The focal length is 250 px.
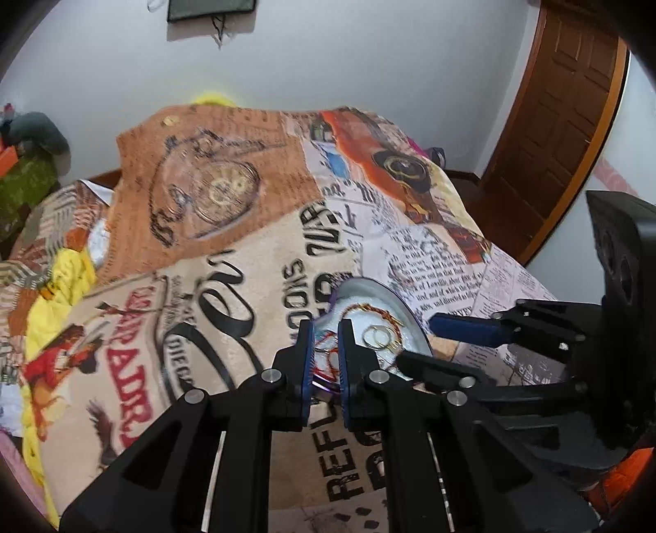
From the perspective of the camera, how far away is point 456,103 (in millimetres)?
1332

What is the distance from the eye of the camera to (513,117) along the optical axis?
4.299 feet

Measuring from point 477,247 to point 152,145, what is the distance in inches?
22.92

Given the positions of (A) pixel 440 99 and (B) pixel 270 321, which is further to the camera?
(A) pixel 440 99

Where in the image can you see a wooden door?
(566, 102)

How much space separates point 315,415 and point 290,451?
0.108 ft

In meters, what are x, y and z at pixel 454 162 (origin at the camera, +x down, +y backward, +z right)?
(-0.843, -1.775, 1.038)

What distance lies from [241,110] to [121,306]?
0.573 m

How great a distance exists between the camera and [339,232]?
11.13 inches

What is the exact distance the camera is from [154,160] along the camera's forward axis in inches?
13.93

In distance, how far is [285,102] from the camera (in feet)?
3.609

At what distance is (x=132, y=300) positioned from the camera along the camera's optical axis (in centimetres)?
23.7

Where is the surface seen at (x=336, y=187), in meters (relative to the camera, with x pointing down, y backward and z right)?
(-0.116, -0.372, 0.012)

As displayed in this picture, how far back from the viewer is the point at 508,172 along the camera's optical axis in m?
1.547

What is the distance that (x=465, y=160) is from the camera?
70.26 inches

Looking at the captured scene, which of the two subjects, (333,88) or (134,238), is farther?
(333,88)

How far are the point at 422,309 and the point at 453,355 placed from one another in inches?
2.16

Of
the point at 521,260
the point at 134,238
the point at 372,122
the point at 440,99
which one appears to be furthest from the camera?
the point at 440,99
